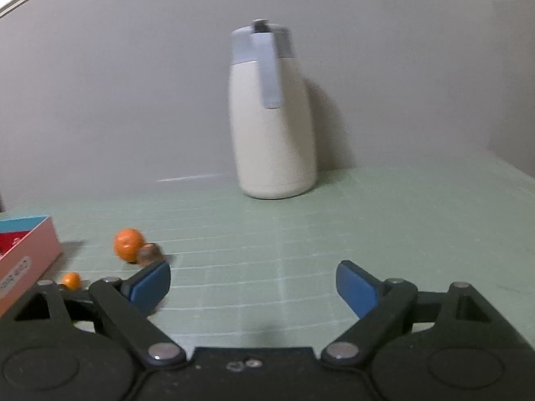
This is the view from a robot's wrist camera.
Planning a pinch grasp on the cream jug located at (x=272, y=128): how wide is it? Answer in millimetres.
Probably around 127mm.
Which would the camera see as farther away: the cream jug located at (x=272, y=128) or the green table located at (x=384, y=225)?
The cream jug is further away.
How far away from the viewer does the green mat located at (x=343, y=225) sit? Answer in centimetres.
Maybe 36.1cm.
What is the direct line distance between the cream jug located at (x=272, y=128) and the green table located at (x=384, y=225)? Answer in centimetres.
About 20.5cm.
